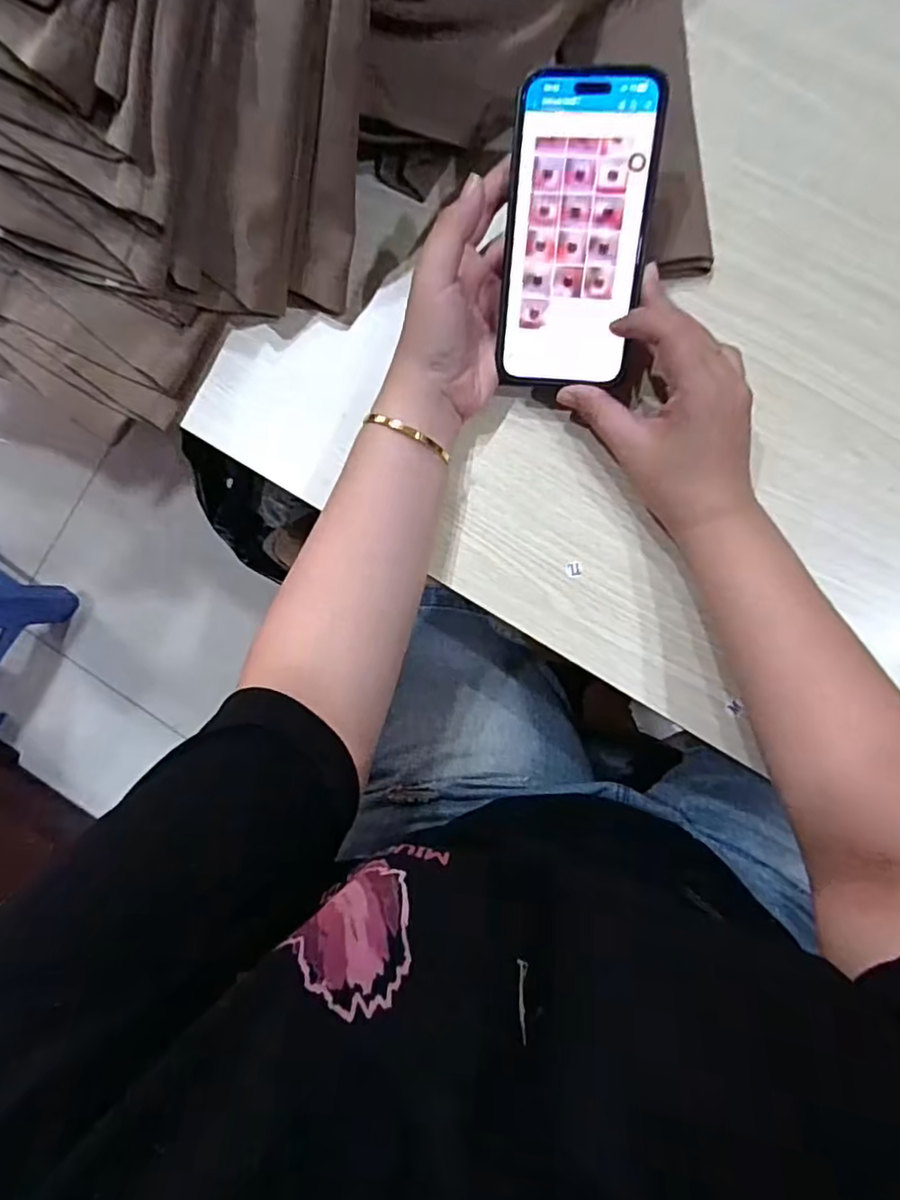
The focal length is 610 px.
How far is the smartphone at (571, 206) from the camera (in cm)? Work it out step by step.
Edge pixels: (597, 68), (556, 387)
Physical span across the view ≈ 18.8 cm
Span in the image = sqrt((597 - 556)^2 + (387 - 68)^2) = 322 px
Depth = focal length * physical span / span in the image = 610 * 18.8 / 322 = 35.6 cm
